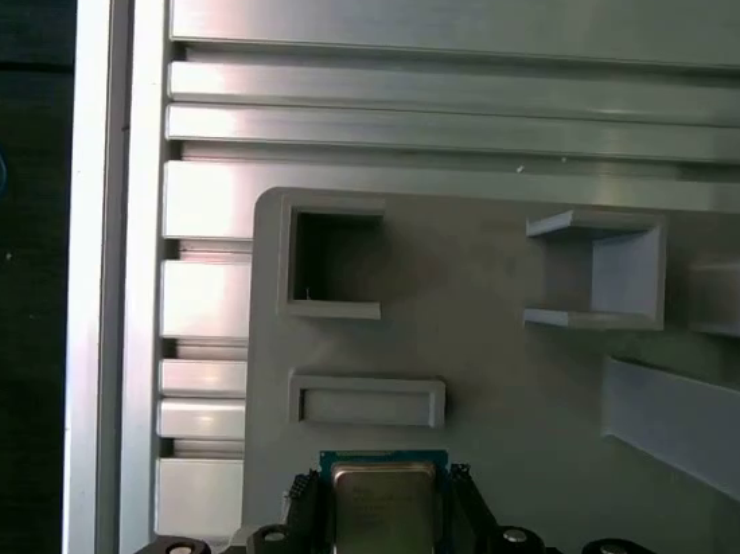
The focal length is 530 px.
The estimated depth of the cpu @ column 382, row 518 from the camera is 0.142 m.
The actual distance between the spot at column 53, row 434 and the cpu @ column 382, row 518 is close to 1.104 m.
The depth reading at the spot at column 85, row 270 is 0.207 m.
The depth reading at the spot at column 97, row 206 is 0.207 m.
